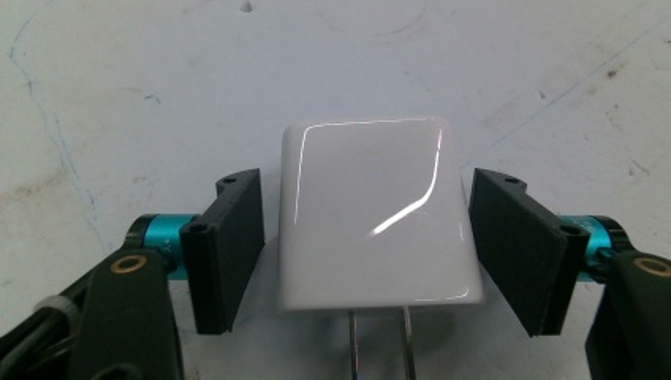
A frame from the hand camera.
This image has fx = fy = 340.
Along the viewing direction, how far away is the spot at pixel <641, 49> in cm? Round it. Tell me briefly. Answer: Maybe 14cm.
How much greater is the camera distance to the spot at pixel <537, 92> than to the spot at pixel <7, 268> in cm? Round it. Answer in a sentence. Answer: The gap is 2cm.
Camera-wise, the spot at pixel <334, 122> or the spot at pixel <182, 84>, which is closer? Answer in a sentence. Answer: It looks like the spot at pixel <334, 122> is nearer.
Find the distance between the spot at pixel <97, 59> and the camera. Give it in cm. Round it. Tell me briefly. Answer: Estimated at 14cm.
Estimate depth: the spot at pixel <87, 70>. Give it in cm. Round it. Tell me briefly. Answer: Close to 14cm.
